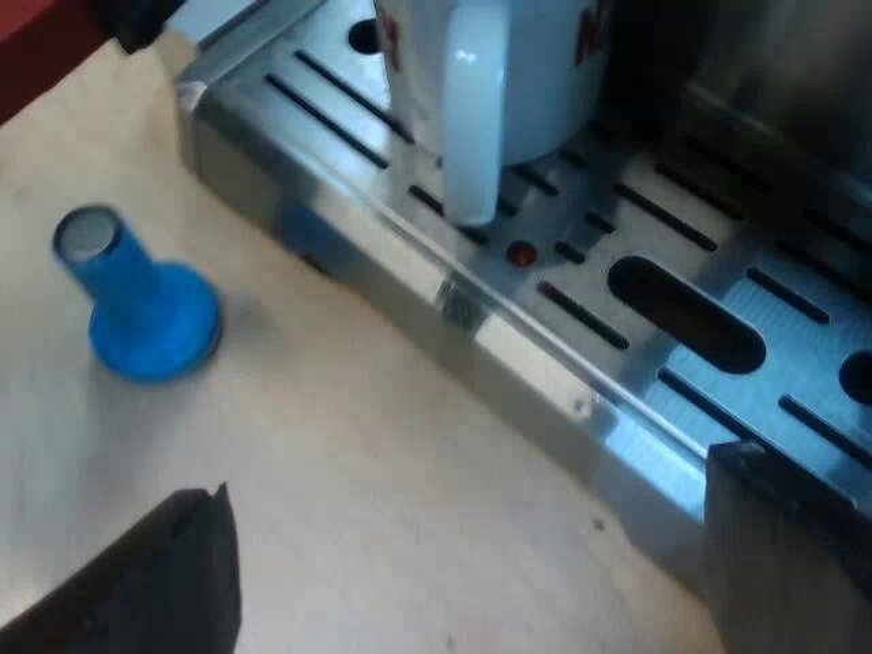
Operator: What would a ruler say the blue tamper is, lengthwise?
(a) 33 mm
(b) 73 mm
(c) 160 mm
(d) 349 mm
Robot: b
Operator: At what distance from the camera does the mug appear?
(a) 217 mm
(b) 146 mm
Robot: a
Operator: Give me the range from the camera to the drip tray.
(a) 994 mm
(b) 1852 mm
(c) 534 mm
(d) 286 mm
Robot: d
